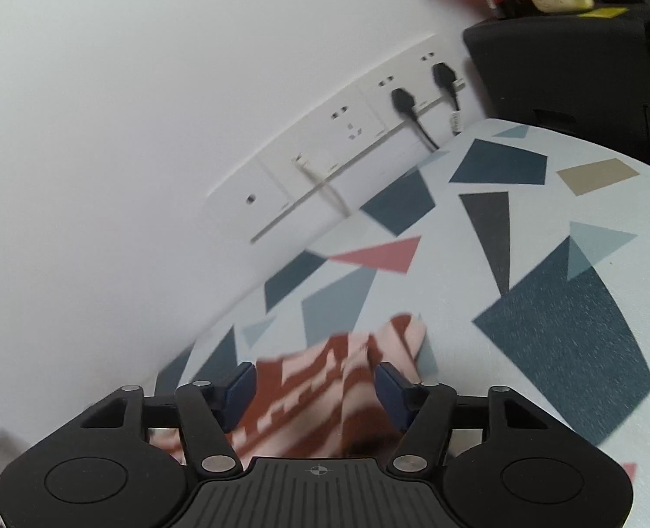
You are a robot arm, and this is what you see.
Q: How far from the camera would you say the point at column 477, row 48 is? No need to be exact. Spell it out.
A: Thirty-five centimetres.
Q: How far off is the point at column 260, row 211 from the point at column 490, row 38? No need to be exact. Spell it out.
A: Forty-one centimetres.
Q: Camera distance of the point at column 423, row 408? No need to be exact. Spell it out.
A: Eight centimetres.
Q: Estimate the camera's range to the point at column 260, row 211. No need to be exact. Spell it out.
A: Forty-five centimetres.
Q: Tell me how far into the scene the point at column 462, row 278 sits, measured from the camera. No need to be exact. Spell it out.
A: Twenty-seven centimetres.
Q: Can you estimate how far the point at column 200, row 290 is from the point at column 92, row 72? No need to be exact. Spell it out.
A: Thirty-nine centimetres.
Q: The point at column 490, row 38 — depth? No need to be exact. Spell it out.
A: Thirty-one centimetres.
